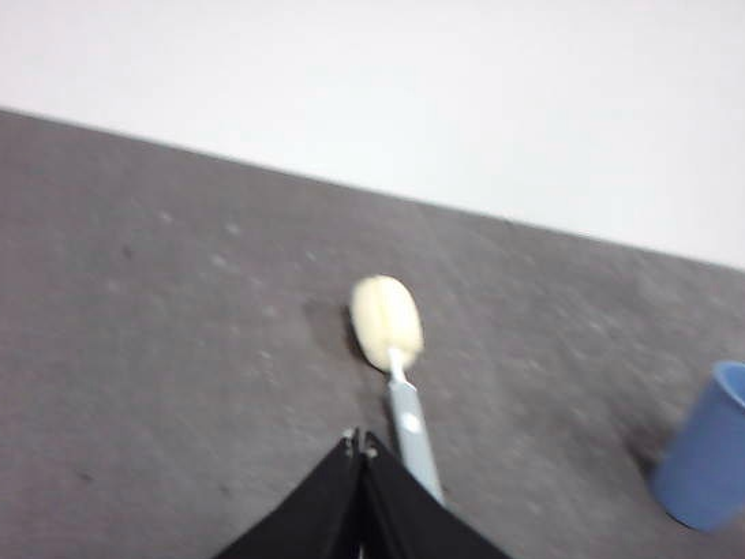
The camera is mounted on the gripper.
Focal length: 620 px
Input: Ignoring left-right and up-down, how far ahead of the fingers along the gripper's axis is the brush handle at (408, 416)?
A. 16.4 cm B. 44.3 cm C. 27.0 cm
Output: C.
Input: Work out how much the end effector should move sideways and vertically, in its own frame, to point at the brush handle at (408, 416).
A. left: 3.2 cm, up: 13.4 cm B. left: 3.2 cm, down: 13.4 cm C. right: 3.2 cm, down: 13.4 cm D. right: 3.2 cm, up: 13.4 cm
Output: C.
